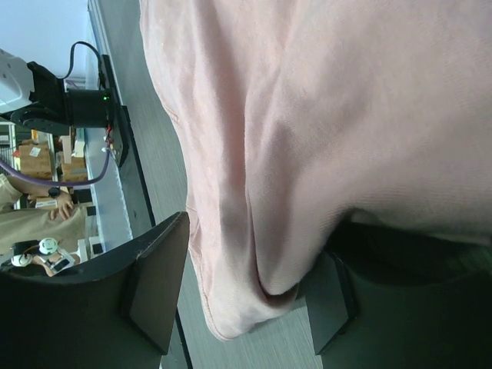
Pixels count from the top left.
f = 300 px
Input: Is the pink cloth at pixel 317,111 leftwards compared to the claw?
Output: no
